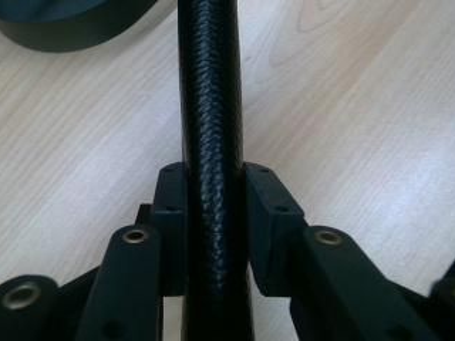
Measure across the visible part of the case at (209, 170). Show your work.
Physical size ~ 1.8 cm
Endpoints: (187, 170), (244, 170)
Size in pixels = 244 - 187 = 57 px
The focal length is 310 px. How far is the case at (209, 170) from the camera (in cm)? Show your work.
Distance = focal length * physical size / size in pixels = 310 * 1.8 / 57 = 9.8 cm
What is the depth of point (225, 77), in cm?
10.1
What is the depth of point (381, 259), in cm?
16.1
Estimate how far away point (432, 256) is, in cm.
15.8
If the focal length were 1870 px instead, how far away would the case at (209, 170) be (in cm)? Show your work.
Distance = focal length * physical size / size in pixels = 1870 * 1.8 / 57 = 59.1 cm
